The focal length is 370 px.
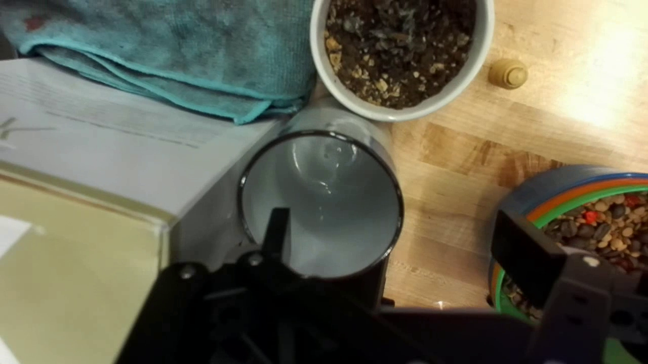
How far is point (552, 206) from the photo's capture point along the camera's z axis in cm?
18.0

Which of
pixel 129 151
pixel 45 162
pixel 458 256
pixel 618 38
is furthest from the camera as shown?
pixel 458 256

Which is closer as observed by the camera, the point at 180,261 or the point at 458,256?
the point at 180,261

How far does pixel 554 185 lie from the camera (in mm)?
195

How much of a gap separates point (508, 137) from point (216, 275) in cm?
18.9

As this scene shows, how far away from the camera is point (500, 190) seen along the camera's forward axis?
23.7cm

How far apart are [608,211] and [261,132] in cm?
19.1

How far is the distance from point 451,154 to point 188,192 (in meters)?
0.168

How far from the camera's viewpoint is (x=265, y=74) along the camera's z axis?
20.6 cm

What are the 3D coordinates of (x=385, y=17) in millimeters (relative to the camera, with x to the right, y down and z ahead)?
(30, -82, 184)

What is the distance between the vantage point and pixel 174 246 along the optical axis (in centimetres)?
10.8

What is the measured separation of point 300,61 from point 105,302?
14.7cm

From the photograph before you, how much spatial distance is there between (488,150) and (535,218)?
5.9 centimetres

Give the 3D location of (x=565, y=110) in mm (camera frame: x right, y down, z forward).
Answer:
(137, -41, 213)

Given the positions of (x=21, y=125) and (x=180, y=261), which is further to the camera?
(x=21, y=125)

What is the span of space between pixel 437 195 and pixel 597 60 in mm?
113

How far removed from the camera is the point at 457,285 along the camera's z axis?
10.66 inches

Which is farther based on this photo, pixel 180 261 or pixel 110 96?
pixel 110 96

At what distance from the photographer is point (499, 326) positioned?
90mm

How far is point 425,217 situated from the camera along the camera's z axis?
252mm

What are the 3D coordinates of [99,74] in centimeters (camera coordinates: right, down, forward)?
(-13.1, -6.4, 21.6)

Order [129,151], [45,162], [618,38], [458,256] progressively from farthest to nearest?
[458,256] → [618,38] → [129,151] → [45,162]

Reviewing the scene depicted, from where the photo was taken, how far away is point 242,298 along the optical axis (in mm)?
111
